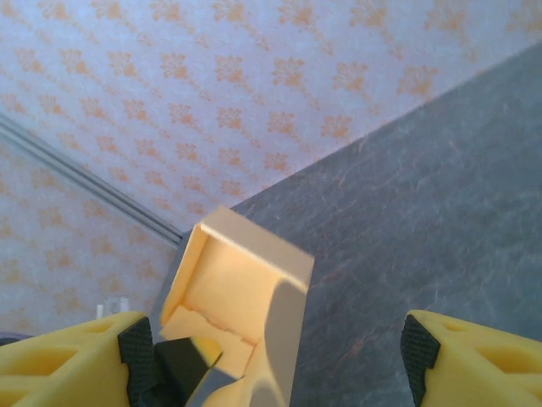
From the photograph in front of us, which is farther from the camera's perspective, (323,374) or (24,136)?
(24,136)

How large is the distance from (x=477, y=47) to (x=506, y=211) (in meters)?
0.243

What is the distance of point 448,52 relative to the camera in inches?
17.29

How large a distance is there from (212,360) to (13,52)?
0.635m

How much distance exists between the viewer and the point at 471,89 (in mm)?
439

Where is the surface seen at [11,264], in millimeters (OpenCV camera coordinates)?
(-524, 128, 653)

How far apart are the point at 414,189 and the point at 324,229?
0.138m

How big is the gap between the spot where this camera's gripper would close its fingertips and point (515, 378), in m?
0.055

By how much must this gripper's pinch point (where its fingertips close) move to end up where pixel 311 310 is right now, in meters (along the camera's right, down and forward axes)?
(0.045, 0.102, 0.318)

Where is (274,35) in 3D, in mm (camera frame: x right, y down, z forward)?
(1, -235, 469)

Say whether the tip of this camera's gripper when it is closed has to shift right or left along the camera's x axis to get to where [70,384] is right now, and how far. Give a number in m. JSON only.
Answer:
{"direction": "left", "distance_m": 0.037}

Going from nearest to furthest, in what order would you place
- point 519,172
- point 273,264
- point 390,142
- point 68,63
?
point 273,264
point 519,172
point 390,142
point 68,63

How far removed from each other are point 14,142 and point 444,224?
2.791 feet

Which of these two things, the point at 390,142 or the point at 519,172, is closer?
the point at 519,172

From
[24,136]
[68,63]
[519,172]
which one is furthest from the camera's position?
[24,136]

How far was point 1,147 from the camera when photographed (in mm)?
708

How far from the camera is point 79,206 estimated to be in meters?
0.783

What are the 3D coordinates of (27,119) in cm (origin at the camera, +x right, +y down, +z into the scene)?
(-53.0, -17.5, 70.4)

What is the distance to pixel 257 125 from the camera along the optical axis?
1.957 ft

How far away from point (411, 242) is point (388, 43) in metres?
0.271

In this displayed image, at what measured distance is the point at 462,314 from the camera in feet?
0.939

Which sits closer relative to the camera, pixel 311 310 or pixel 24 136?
pixel 311 310

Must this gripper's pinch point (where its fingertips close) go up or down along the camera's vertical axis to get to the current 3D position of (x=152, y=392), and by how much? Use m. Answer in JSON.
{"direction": "down", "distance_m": 0.122}

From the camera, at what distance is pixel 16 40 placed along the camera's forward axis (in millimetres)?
561

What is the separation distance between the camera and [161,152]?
27.54 inches

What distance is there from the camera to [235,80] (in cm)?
53.6

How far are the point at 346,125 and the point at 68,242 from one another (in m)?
0.653
